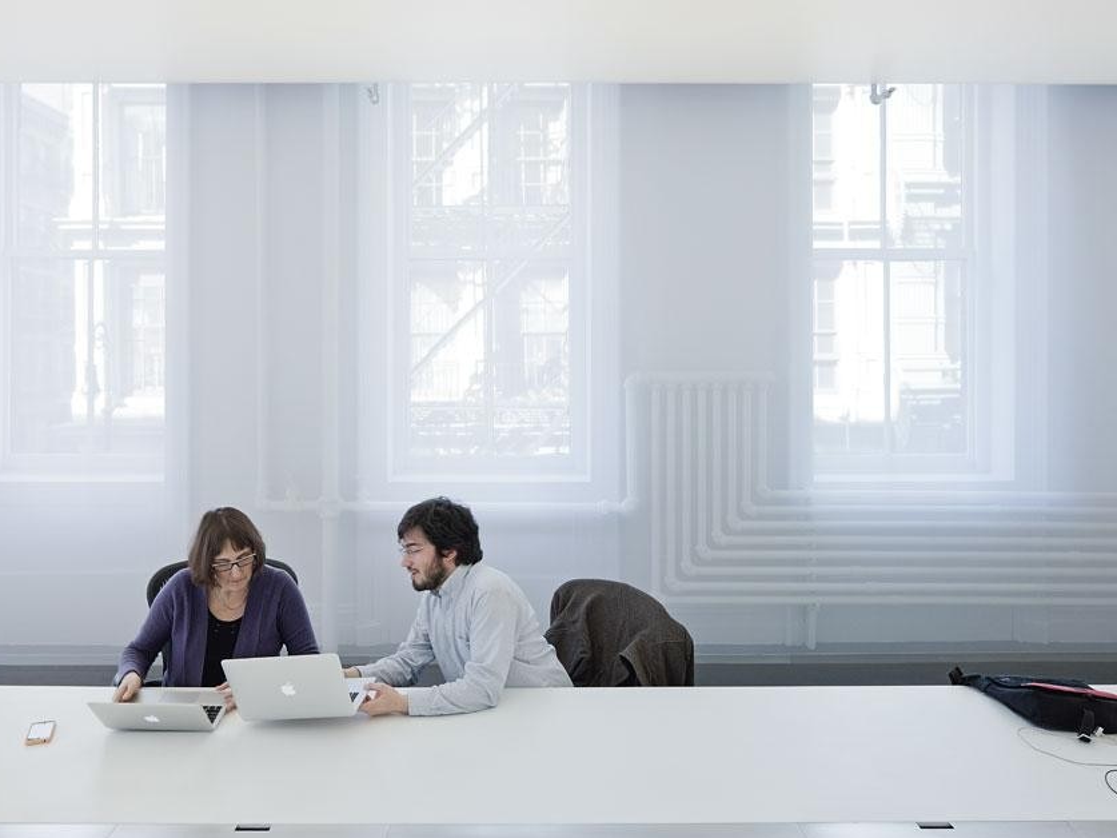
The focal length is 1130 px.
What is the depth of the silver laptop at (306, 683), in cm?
235.4
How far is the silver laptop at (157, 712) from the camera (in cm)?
234.2
